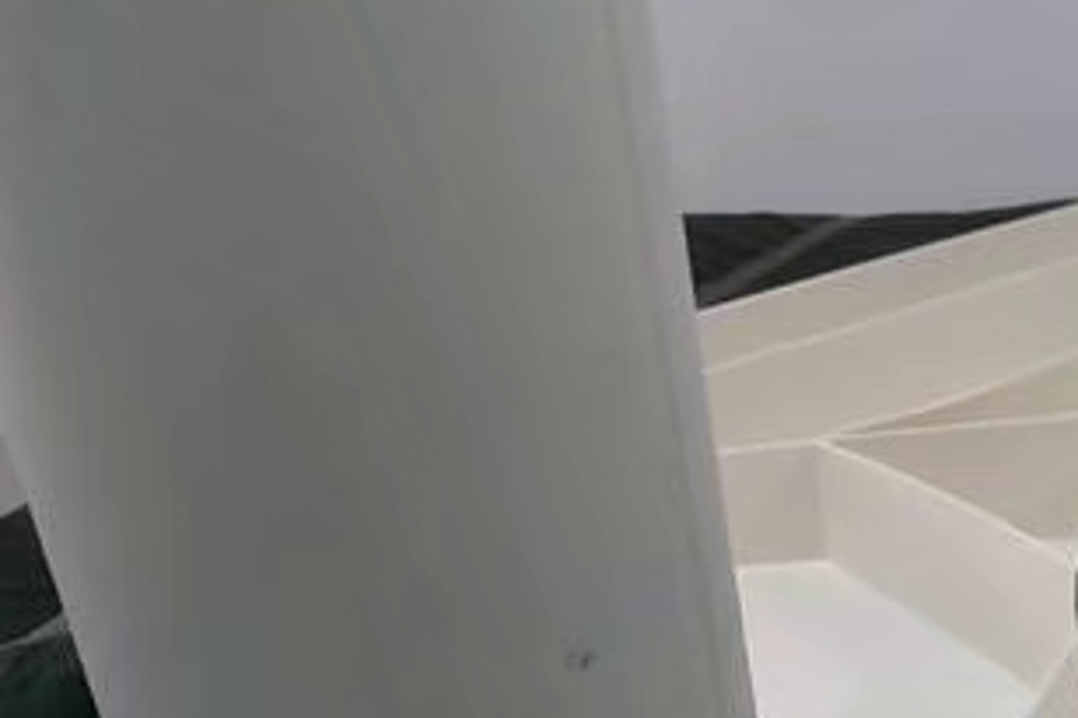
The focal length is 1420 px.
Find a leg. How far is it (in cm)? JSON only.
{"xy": [351, 422], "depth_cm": 6.1}
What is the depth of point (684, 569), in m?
0.071
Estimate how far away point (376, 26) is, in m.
0.058
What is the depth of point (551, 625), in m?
0.066
